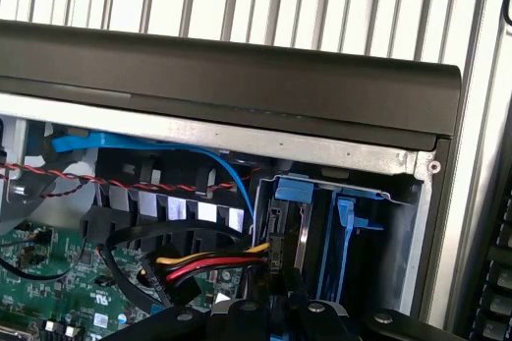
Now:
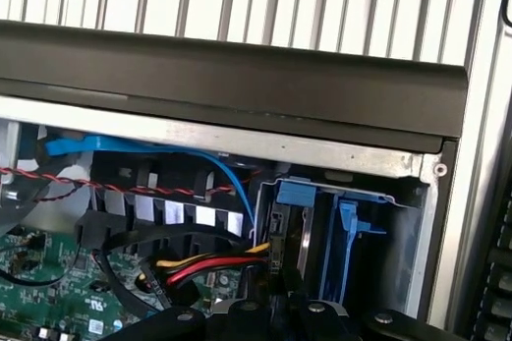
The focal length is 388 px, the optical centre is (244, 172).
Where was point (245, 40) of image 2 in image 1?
[248, 40]
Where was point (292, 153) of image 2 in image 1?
[290, 150]
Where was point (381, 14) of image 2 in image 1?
[383, 13]
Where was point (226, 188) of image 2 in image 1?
[227, 184]
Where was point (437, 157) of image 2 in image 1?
[431, 155]
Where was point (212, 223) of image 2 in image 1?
[214, 219]
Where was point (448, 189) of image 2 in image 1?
[442, 186]
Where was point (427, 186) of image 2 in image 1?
[422, 183]
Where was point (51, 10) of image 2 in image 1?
[58, 10]
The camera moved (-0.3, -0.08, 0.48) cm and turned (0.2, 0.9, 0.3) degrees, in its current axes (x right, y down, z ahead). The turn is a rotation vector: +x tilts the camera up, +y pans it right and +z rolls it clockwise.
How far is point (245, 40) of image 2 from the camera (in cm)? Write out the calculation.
Same point in image 1: (248, 40)
Lens distortion: small
With the camera's turn undone = (248, 40) rotated by (-0.2, -0.9, -0.3) degrees = (241, 42)
Disparity in x = 241 - 245 = -4 px, too small to triangulate
Depth by eye ~ 33.8 cm
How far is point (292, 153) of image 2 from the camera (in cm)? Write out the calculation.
Same point in image 1: (290, 150)
Lens distortion: small
With the camera's turn undone = (290, 150) rotated by (-0.2, -0.9, -0.3) degrees = (284, 151)
Disparity in x = 284 - 292 = -8 px, too small to triangulate
Depth by eye ~ 15.9 cm
